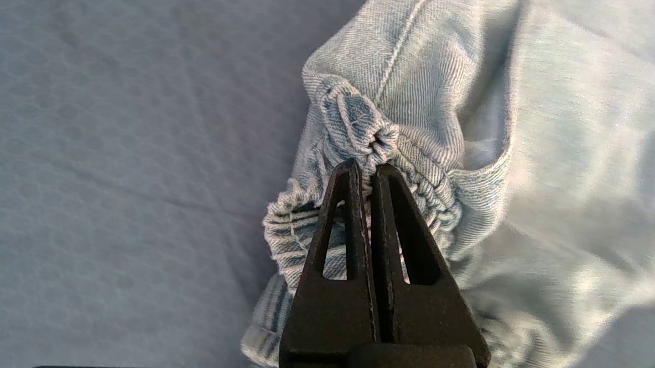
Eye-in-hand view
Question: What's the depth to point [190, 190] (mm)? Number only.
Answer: 161

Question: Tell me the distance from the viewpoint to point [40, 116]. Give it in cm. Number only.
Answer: 14.1

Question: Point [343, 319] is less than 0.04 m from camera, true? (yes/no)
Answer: No

